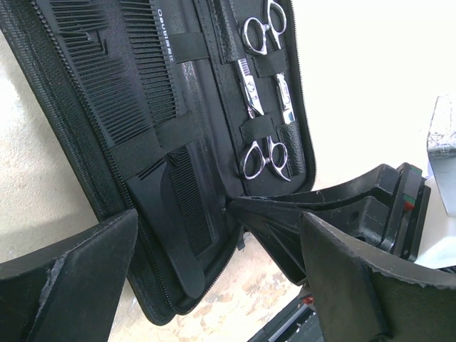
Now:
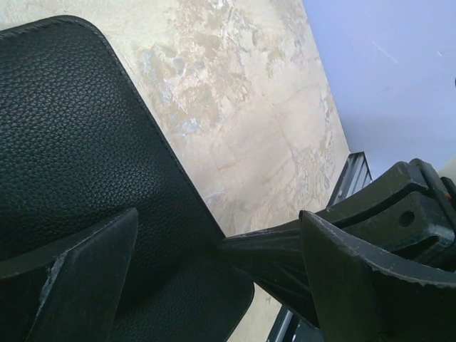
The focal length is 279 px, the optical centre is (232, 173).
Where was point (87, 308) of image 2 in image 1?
on the gripper
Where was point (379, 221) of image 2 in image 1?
moved
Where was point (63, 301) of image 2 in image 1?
on the gripper
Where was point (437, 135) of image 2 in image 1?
out of view
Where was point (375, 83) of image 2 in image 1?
out of view
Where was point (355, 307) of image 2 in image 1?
on the gripper
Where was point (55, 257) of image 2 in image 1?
on the gripper
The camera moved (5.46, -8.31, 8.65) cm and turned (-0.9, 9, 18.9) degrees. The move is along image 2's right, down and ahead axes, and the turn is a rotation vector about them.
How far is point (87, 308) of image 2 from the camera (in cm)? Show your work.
Match in image 1: it moves with the camera, so can't triangulate
Depth ≈ 9.6 cm
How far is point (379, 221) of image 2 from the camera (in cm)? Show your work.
Match in image 1: it moved, so can't triangulate
Depth ≈ 13.1 cm
